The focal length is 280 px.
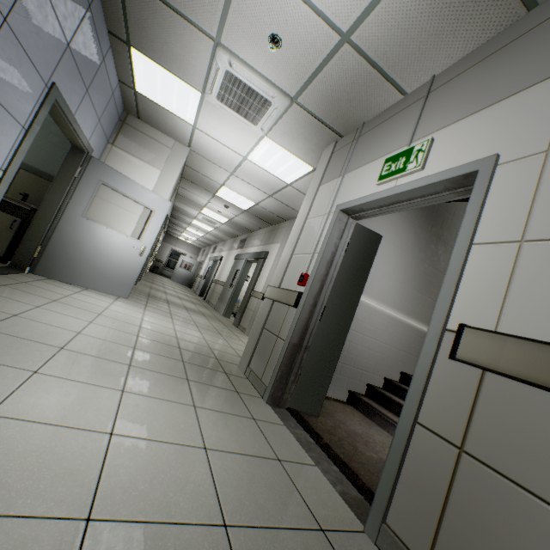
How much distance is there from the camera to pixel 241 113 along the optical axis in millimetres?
3857

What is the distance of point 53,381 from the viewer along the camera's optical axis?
163cm

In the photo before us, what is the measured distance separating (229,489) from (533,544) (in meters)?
1.16

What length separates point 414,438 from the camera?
1389 millimetres

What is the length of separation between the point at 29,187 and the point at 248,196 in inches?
167

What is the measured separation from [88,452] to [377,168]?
2.93 m

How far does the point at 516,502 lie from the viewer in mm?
1001

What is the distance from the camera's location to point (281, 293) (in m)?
3.27

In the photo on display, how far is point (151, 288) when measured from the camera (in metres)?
9.27

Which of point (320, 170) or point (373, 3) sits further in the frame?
point (320, 170)

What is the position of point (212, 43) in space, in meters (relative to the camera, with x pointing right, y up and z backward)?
(-0.68, 2.51, -2.98)

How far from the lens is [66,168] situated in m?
4.24

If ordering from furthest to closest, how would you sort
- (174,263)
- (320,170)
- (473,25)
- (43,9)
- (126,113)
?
(174,263) > (126,113) > (320,170) > (43,9) > (473,25)

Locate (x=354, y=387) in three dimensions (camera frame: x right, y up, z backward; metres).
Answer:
(1.19, -1.68, -4.12)

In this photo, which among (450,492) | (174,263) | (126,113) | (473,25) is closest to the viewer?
(450,492)

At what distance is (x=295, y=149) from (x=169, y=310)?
4166 mm

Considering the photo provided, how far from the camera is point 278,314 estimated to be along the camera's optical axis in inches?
128

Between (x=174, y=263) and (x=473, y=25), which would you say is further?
(x=174, y=263)

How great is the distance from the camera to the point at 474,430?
1188mm

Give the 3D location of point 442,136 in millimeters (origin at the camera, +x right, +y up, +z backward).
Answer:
(1251, 1039, -2059)

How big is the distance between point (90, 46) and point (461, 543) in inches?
203

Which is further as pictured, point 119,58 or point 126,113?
point 126,113

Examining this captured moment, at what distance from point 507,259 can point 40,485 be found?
2.15 meters
